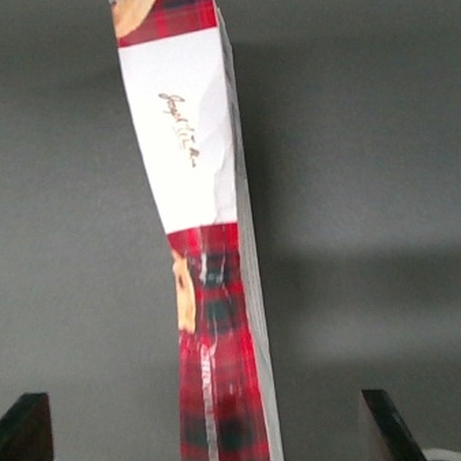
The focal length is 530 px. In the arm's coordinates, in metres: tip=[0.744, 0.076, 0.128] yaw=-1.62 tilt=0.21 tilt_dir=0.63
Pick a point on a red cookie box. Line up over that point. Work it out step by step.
Red cookie box: pixel (203, 299)
Spot straight below the gripper: (218, 365)
Gap right in the image ≈ -0.005 m
Gap up in the image ≈ 0.024 m
Image right, in the arm's axes = (cos(yaw), sin(yaw)) = (cos(-1.62), sin(-1.62)) = (-0.049, -0.999)
Image up, in the arm's axes = (-sin(yaw), cos(yaw)) = (0.999, -0.049)
Move = gap right × image right + gap up × image up = -0.005 × (-0.049, -0.999) + 0.024 × (0.999, -0.049) = (0.024, 0.004) m
New position = tip + move = (0.744, 0.076) + (0.024, 0.004) = (0.768, 0.080) m
Length of the move = √(0.024² + 0.004²) = 0.024 m
Lined up before the move (within 0.02 m)? 0.024 ≥ 0.02, so no
